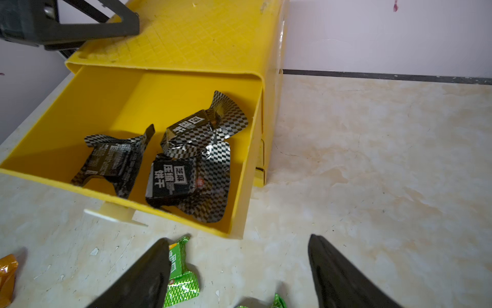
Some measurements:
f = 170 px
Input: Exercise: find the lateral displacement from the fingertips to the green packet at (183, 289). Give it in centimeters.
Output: 8.1 centimeters to the left, more or less.
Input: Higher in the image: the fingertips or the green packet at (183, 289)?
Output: In the image, the fingertips appear higher than the green packet at (183, 289).
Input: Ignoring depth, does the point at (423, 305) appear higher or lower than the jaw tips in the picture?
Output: In the picture, the point at (423, 305) appears lower than the jaw tips.
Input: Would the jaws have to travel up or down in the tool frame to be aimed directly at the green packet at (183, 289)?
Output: It's down in the gripper's frame.
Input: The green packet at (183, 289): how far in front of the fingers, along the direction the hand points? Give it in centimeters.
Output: Approx. 7.2 centimeters.
